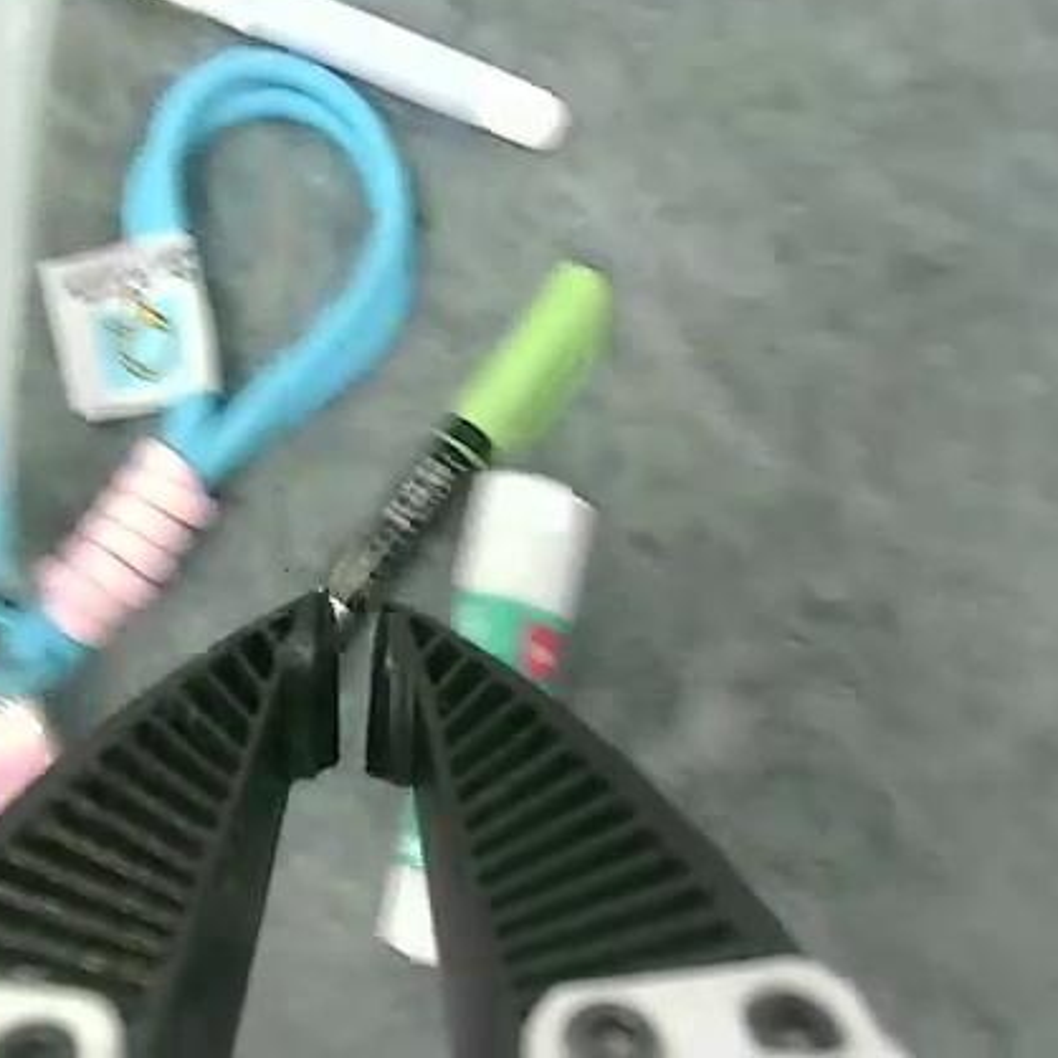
Q1. Is it accurate to tell a viewer of this photo that the glue stick @ column 525, row 532 sits on the right side of the paper label @ column 125, row 304?
A1. Yes.

Q2. If a scanner moves across this frame left to right, which of the glue stick @ column 525, row 532 or the paper label @ column 125, row 304 gets scanned earlier?
A2. The paper label.

